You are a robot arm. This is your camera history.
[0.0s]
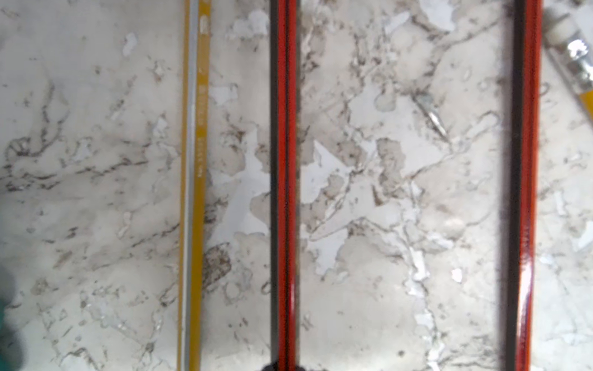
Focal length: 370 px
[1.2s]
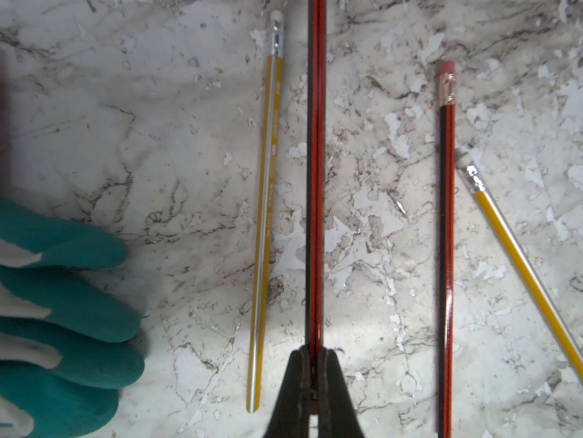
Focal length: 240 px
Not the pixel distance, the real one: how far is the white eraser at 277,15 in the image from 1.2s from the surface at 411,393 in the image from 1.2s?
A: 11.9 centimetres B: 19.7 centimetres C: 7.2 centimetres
B: 19.7 centimetres
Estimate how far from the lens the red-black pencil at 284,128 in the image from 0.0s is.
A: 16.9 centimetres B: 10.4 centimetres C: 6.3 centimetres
B: 10.4 centimetres
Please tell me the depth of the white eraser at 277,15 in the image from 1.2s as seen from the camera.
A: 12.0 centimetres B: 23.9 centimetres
A: 12.0 centimetres
